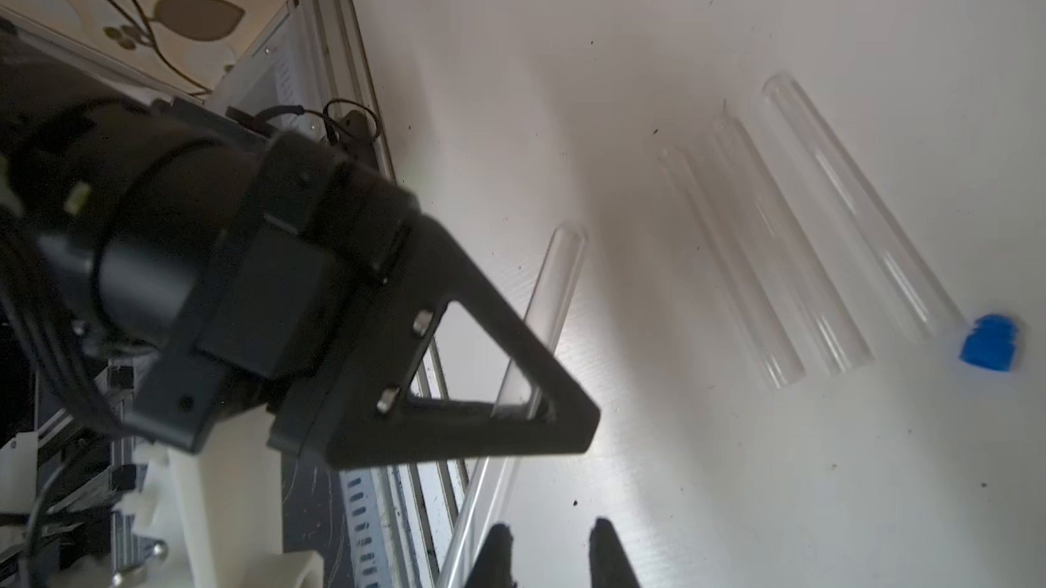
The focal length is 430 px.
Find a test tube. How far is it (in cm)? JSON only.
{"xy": [913, 296], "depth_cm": 20.3}
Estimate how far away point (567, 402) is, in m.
0.14
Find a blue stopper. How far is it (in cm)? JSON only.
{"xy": [990, 347], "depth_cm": 18.2}
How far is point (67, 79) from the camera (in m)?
0.11
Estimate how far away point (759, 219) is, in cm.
23.8
